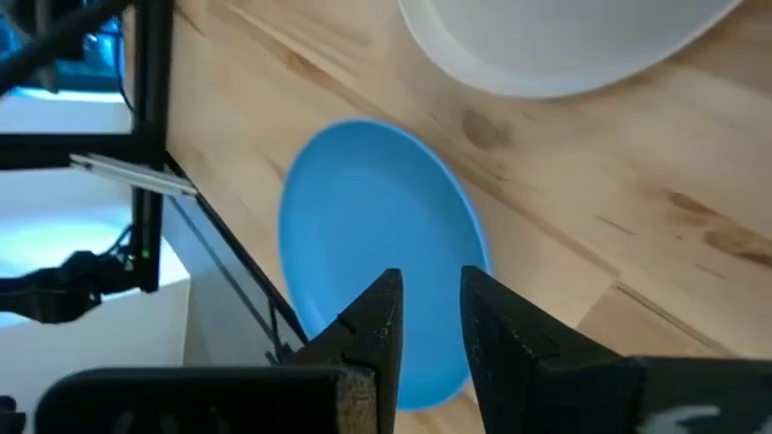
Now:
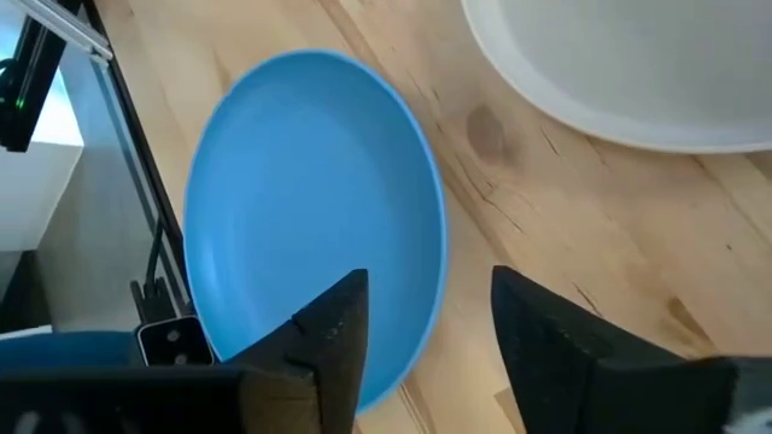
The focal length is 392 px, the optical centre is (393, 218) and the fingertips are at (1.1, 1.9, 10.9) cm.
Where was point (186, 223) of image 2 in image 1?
[289, 290]
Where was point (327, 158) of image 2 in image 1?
[372, 199]
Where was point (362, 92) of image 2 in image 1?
[377, 138]
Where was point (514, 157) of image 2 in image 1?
[507, 138]
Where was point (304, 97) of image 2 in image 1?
[339, 160]
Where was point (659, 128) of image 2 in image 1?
[598, 69]
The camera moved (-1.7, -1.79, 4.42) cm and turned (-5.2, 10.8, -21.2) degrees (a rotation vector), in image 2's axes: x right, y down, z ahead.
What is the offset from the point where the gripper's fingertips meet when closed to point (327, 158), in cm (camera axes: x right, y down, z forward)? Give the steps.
In image 1: (372, 199)
Lens distortion: small
Without the rotation = (372, 199) rotated by (5.2, -10.8, 21.2) degrees = (313, 142)
Parallax in y = 142 − 158 = -16 px
Pixels from centre = 142 − 218 = -76 px
Depth = (focal length × move down − pixels from centre × move ahead) / parallax = (392 × (-1.79) − (-76) × 4.42) / (-16) = (-701.68 − (-335.92)) / (-16) = -365.76 / (-16) = 22.9 cm
Right of the camera = (x − centre x) × depth / focal length = (327 − 393) × 22.9 / 392 = -3.9 cm
Down from the camera = (y − centre y) × depth / focal length = (158 − 218) × 22.9 / 392 = -3.5 cm
Offset = (right, down, depth) − fingertips = (-3.9, -3.5, 22.9) − (1.1, 1.9, 10.9) = (-5.0, -5.4, 12.0) cm
Is that point where the fingertips would close? no
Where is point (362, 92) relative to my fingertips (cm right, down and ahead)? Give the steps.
In image 1: (377, 138)
Lens distortion: small
Without the rotation = (377, 138) rotated by (5.2, -10.8, 21.2) degrees = (340, 85)
Parallax in x = 340 − 362 = -22 px
Pixels from centre = 340 − 393 = -53 px
Depth = (focal length × move right − pixels from centre × move ahead) / parallax = (392 × (-1.7) − (-53) × 4.42) / (-22) = (-666.4 − (-234.26)) / (-22) = -432.14 / (-22) = 19.6 cm
Right of the camera = (x − centre x) × depth / focal length = (362 − 393) × 19.6 / 392 = -1.6 cm
Down from the camera = (y − centre y) × depth / focal length = (92 − 218) × 19.6 / 392 = -6.3 cm
Offset = (right, down, depth) − fingertips = (-1.6, -6.3, 19.6) − (1.1, 1.9, 10.9) = (-2.7, -8.2, 8.7) cm
Is that point where the fingertips would close? no
